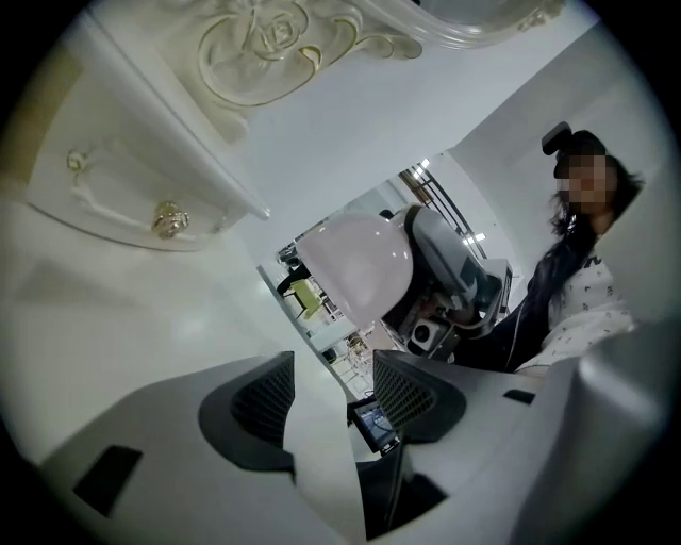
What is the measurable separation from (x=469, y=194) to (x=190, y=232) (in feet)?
17.02

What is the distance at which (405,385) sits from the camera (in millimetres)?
63

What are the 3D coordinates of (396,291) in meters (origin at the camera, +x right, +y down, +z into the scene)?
(0.036, 0.012, 0.095)

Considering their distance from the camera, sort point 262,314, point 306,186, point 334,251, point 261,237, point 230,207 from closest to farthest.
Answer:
point 334,251
point 230,207
point 262,314
point 306,186
point 261,237

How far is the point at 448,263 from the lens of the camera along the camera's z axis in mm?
100

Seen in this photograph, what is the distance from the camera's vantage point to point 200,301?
0.11 metres

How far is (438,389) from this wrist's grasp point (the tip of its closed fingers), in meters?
0.07

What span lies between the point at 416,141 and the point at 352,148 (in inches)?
13.10

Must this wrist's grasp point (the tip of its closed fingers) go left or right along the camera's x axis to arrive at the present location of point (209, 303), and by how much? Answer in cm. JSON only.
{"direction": "left", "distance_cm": 12.5}

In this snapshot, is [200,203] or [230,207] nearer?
[200,203]

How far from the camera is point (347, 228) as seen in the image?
89 mm

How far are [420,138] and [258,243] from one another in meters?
0.72

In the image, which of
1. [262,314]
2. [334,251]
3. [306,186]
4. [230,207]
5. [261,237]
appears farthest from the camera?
[261,237]

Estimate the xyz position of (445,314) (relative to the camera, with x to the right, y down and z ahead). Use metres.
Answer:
(0.112, 0.044, 0.147)

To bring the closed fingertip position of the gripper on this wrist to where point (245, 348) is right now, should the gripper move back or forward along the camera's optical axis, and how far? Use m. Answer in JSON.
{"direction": "forward", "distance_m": 0.024}

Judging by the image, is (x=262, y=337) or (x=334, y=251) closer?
(x=334, y=251)

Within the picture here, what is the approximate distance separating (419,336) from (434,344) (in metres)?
0.02

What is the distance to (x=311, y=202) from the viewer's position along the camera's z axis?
1.666ft

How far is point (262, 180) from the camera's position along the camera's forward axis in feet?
0.95

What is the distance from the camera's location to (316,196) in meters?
0.49

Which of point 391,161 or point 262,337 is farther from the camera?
point 391,161

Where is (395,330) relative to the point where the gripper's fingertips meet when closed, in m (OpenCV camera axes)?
(0.056, 0.012, 0.059)

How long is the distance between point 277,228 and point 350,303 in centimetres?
50.7

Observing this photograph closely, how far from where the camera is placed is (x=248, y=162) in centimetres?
22.9

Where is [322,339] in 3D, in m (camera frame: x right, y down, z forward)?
(-0.217, 0.952, 2.193)

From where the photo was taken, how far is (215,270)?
15.8 centimetres

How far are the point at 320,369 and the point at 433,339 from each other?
203 mm
